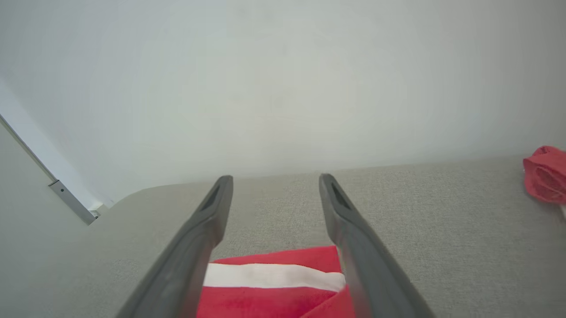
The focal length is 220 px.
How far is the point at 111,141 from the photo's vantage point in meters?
0.74

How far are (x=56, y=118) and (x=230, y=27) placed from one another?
0.77 metres

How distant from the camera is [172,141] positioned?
669 millimetres

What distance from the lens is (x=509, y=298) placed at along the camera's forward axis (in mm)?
171

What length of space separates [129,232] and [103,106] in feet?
1.61

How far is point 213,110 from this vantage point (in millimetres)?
579

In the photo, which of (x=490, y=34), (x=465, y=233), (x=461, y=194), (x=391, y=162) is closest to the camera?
(x=465, y=233)

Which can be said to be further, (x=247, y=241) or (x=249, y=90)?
(x=249, y=90)

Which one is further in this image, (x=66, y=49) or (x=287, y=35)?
(x=66, y=49)

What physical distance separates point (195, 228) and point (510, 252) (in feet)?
0.94

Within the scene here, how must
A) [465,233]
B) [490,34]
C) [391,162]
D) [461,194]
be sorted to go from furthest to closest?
[391,162] → [490,34] → [461,194] → [465,233]

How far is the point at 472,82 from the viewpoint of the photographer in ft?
1.32

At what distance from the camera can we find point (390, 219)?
0.915 feet

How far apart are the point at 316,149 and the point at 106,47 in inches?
24.72

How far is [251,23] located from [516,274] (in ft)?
1.84

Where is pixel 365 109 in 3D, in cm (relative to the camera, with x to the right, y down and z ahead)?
(18.1, -14.6, 48.0)

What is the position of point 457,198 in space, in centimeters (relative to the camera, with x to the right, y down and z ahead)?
(22.7, 3.1, 27.9)

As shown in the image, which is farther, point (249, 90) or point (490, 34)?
point (249, 90)

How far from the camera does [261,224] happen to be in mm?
327

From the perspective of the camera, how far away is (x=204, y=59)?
0.52 meters

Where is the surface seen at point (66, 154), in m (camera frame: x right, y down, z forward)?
(-0.873, -0.083, 0.845)

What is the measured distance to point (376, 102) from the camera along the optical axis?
1.534 feet

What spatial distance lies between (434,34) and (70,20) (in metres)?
0.89
